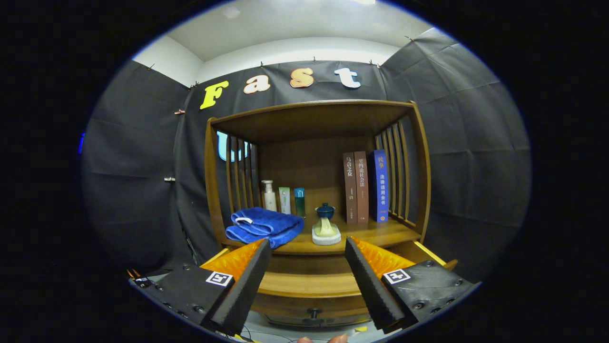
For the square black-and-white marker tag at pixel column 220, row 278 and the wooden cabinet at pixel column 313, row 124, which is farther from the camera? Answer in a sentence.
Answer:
As for the square black-and-white marker tag at pixel column 220, row 278 and the wooden cabinet at pixel column 313, row 124, the farther away is the wooden cabinet.
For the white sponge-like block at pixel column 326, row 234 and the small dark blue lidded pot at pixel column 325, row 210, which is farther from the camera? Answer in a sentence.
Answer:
As for the white sponge-like block at pixel column 326, row 234 and the small dark blue lidded pot at pixel column 325, row 210, the farther away is the small dark blue lidded pot.
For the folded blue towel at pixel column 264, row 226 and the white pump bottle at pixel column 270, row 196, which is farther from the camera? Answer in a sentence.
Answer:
As for the folded blue towel at pixel column 264, row 226 and the white pump bottle at pixel column 270, row 196, the farther away is the white pump bottle.
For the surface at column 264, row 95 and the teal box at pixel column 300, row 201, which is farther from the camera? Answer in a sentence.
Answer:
As for the surface at column 264, row 95 and the teal box at pixel column 300, row 201, the farther away is the surface at column 264, row 95.
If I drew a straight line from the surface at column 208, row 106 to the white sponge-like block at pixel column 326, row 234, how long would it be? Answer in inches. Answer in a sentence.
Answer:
The distance of the surface at column 208, row 106 from the white sponge-like block at pixel column 326, row 234 is about 56.6 inches.
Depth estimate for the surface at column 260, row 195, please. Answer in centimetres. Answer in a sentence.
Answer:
Measured from the camera, the surface at column 260, row 195 is 65.6 centimetres away.
